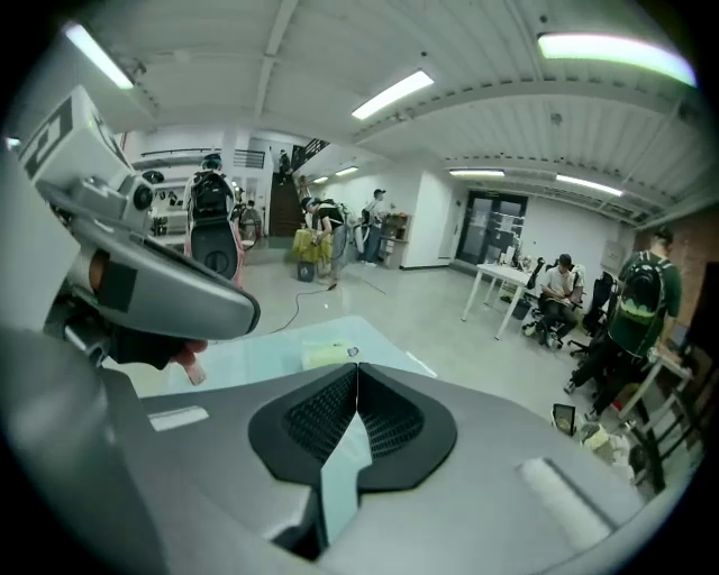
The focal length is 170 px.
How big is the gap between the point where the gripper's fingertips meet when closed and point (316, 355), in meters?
0.26

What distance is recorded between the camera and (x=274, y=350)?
0.41 metres

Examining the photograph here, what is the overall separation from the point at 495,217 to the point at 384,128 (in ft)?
12.65

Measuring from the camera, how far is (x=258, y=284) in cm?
221.7

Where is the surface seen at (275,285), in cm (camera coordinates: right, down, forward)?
(-119.6, 6.6, 227.7)

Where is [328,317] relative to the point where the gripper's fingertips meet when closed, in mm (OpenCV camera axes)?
(-325, 337, 1678)

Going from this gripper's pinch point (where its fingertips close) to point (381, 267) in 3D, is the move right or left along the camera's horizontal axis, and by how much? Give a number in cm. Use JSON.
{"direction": "right", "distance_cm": 51.5}

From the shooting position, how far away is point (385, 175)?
3.93 meters

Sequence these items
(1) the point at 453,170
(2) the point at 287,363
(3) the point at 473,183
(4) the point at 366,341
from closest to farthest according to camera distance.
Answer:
1. (2) the point at 287,363
2. (4) the point at 366,341
3. (1) the point at 453,170
4. (3) the point at 473,183

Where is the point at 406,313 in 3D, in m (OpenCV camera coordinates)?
(0.589, 0.412, 2.063)

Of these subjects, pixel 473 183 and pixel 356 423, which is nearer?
pixel 356 423

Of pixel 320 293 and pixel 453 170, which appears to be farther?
pixel 453 170

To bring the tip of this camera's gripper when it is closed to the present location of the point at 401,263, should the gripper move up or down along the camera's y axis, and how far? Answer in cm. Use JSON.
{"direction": "up", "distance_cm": 47.8}

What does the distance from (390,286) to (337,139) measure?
3.10 metres

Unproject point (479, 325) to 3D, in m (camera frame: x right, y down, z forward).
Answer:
(1.592, 0.584, 1.935)

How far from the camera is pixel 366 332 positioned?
54.7 centimetres

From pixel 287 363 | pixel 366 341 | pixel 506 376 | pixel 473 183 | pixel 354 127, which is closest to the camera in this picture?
pixel 287 363

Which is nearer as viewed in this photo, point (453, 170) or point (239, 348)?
point (239, 348)

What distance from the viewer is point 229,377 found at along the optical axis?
302mm

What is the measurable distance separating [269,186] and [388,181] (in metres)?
3.58

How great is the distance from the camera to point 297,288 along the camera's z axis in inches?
91.17

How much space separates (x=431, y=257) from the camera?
439.7cm

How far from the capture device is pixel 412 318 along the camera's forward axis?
197.6 cm

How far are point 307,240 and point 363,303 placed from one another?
1.44m

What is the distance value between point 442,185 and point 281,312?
4.40 metres

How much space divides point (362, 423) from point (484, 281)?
198.93 inches

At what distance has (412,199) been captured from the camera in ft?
11.36
